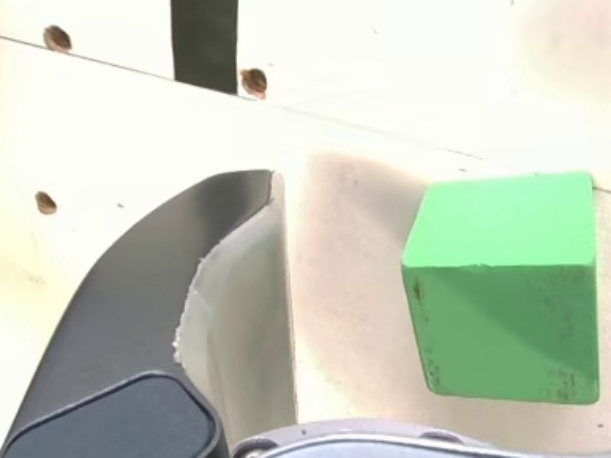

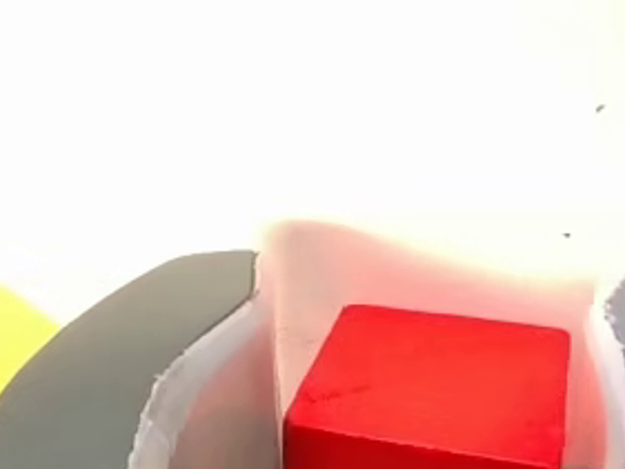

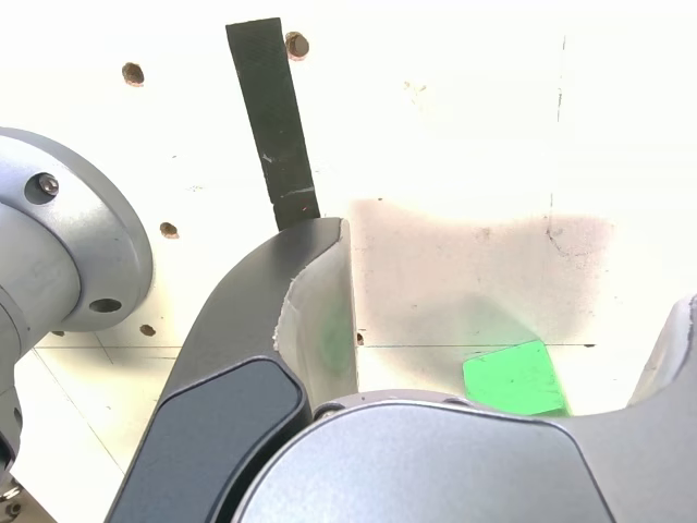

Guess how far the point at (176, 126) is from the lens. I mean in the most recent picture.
Roughly 17 cm

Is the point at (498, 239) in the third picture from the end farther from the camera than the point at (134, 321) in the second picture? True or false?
True

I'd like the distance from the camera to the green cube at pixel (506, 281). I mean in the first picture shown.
Roughly 13 cm

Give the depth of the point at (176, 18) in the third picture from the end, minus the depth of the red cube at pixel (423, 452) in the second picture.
5 cm

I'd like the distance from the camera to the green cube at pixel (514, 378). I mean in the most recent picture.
Roughly 19 cm

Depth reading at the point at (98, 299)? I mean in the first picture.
Roughly 8 cm

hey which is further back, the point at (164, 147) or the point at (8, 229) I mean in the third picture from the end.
The point at (8, 229)

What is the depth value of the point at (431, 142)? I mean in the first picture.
Roughly 16 cm

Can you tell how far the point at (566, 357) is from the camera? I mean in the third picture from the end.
Roughly 14 cm

